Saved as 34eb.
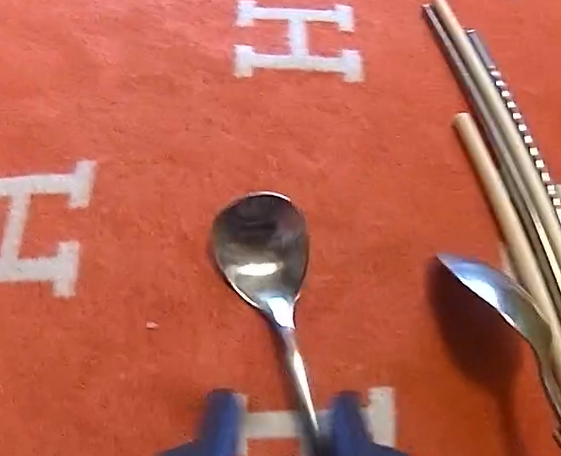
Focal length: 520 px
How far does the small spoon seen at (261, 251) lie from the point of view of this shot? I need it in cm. 14.4 cm
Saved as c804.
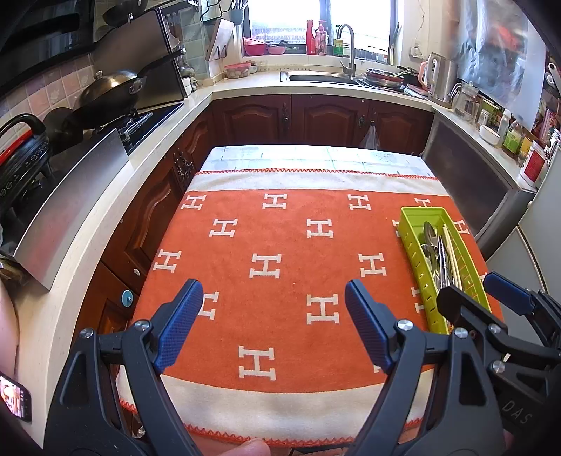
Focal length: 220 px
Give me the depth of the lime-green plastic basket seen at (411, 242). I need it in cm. 31.5 cm
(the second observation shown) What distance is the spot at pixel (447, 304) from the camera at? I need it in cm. 9.1 cm
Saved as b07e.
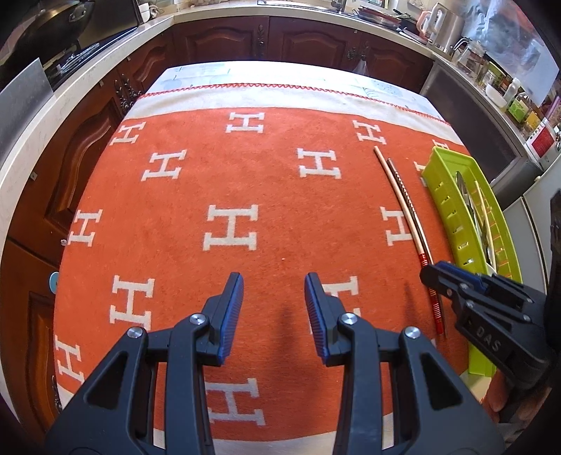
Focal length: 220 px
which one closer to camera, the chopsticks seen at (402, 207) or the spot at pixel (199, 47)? the chopsticks seen at (402, 207)
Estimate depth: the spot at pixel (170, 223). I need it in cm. 18.3 cm
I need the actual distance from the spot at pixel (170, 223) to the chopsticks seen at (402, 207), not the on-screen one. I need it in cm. 24.3 cm
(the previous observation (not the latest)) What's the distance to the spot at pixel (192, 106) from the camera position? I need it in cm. 65.9 cm
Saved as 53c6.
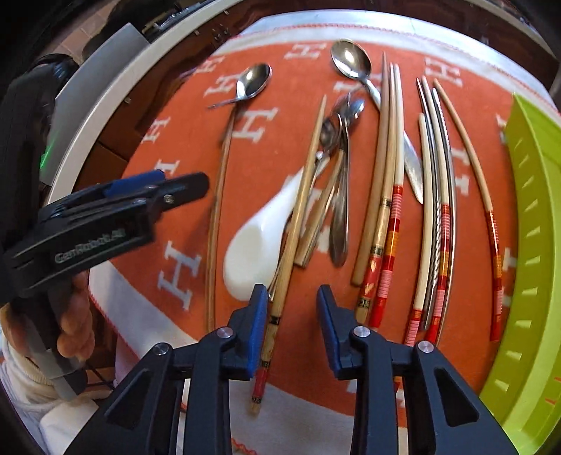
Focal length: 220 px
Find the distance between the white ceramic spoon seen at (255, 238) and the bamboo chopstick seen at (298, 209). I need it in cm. 3.1 cm
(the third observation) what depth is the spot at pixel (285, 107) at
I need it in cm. 27.8 cm
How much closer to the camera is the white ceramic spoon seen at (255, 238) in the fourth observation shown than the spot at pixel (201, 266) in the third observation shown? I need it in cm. 4.7 cm
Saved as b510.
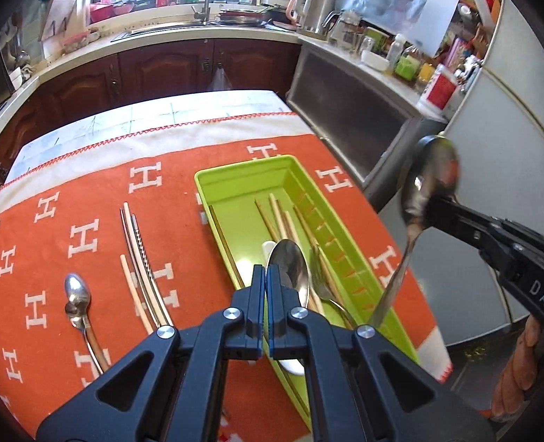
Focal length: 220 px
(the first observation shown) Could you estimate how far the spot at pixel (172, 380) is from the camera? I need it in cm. 12.8 cm
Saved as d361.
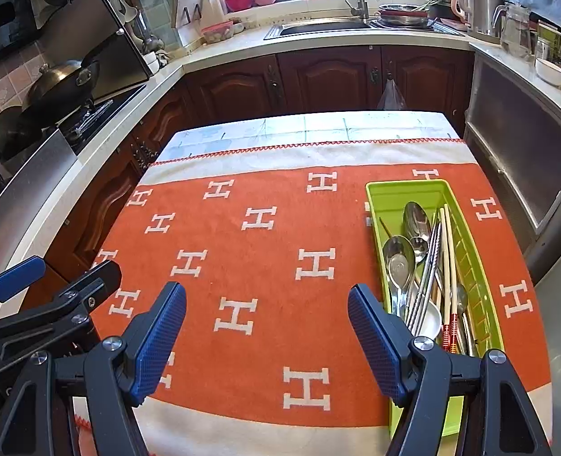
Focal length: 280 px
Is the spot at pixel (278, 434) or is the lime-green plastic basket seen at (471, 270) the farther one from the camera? the lime-green plastic basket seen at (471, 270)
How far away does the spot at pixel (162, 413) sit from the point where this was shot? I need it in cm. 23.3 cm
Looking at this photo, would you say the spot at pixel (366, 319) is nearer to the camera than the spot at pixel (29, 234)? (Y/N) Y
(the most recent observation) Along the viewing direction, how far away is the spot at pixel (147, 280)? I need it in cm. 35.8 cm
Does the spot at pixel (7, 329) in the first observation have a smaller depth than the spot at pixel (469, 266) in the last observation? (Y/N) Y
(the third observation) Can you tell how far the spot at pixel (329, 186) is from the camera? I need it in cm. 21.7 cm
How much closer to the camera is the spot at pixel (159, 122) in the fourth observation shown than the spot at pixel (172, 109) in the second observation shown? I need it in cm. 41.7 cm
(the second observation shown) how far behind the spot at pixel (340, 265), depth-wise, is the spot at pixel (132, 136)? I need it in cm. 19.5 cm
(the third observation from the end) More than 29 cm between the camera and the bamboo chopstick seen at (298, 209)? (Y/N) N
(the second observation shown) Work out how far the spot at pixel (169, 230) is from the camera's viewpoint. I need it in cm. 38.7 cm
